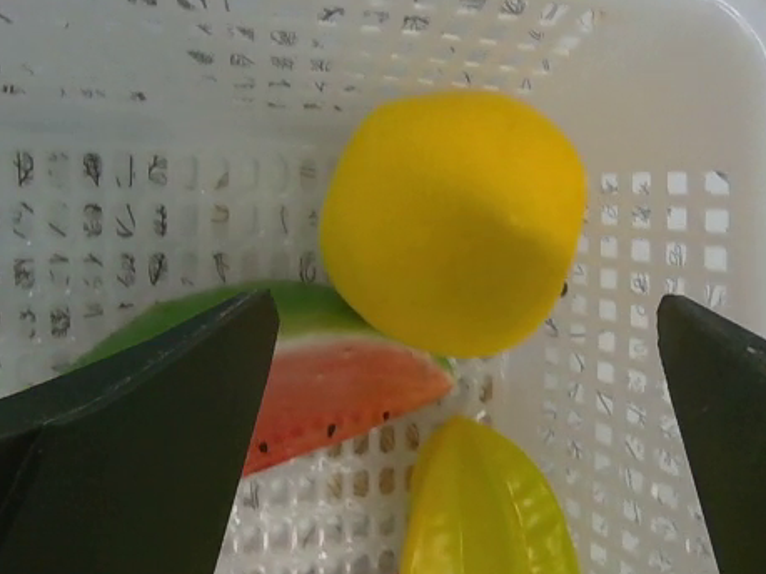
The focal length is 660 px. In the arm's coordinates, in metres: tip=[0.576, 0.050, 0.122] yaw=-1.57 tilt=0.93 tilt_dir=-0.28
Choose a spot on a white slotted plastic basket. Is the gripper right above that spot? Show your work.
White slotted plastic basket: at (177, 32)
Spot straight below the gripper: (437, 301)
Error right in the image ≈ -0.063 m
Error up in the image ≈ 0.066 m
Image right, in the arm's axes = (cos(yaw), sin(yaw)) = (cos(-1.57), sin(-1.57)) = (0.001, -1.000)
Image up, in the arm's axes = (-sin(yaw), cos(yaw)) = (1.000, 0.001)
Move = error right × image right + error up × image up = -0.063 × (0.001, -1.000) + 0.066 × (1.000, 0.001) = (0.066, 0.063) m
Target = tip + move = (0.576, 0.050) + (0.066, 0.063) = (0.642, 0.113) m
Distance to move = √(0.066² + 0.063²) = 0.091 m
Lined up (within 0.02 m)? 0.091 ≥ 0.02, so no
